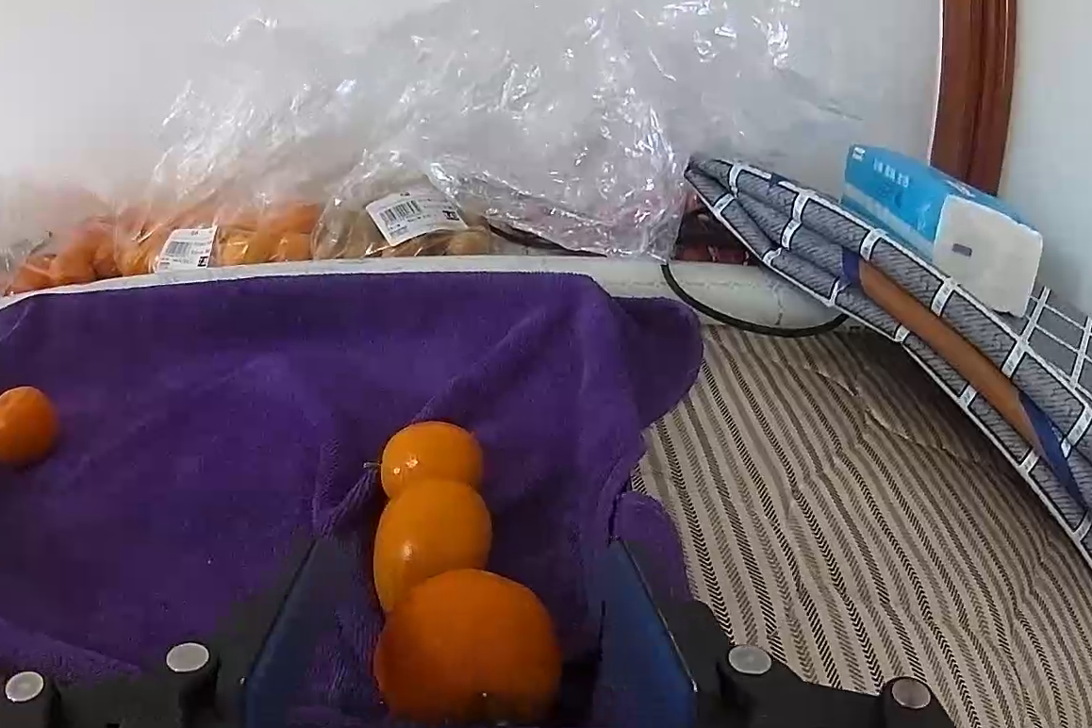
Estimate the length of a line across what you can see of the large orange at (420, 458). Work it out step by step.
Actual size ≈ 3.2 cm
Edge pixels: (380, 464), (481, 450)
Size in the image = sqrt((481 - 380)^2 + (464 - 450)^2) = 102 px
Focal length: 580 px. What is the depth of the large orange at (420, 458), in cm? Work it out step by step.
Depth = focal length * actual size / size in the image = 580 * 3.2 / 102 = 18.2 cm
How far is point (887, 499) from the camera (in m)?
0.18
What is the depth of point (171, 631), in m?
0.15
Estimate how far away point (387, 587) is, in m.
0.15
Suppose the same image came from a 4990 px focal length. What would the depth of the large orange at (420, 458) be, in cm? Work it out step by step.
Depth = focal length * actual size / size in the image = 4990 * 3.2 / 102 = 156.5 cm
